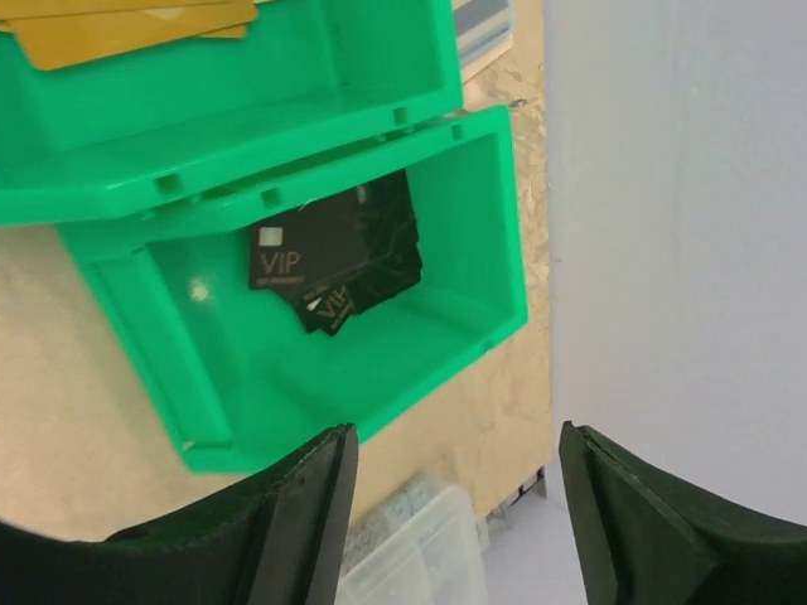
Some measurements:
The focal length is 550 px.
> To get to the green bin near (238, 139), what vertical direction in the photo does the credit cards need to move in?
Down
> In the wrist camera image, does the credit cards need to be moved right or left to be at the green bin near (238, 139)?
Right
